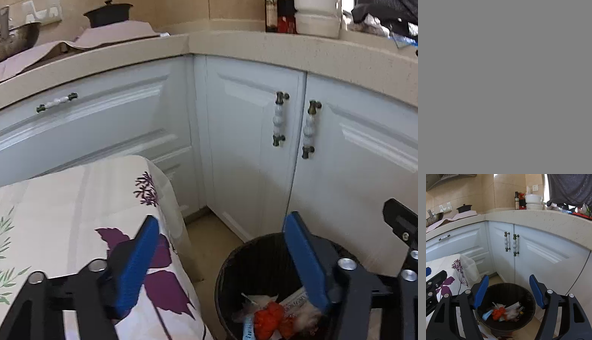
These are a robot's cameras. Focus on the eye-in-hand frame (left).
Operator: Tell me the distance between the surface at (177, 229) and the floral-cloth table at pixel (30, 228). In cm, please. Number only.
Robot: 31.4
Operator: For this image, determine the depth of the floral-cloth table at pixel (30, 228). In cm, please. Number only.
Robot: 23.3
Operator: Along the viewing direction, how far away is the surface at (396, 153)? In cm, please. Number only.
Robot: 27.1
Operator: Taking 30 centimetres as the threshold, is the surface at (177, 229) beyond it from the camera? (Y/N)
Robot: Y
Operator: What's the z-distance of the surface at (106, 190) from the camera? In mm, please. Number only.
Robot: 295
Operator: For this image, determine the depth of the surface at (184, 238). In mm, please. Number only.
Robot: 524
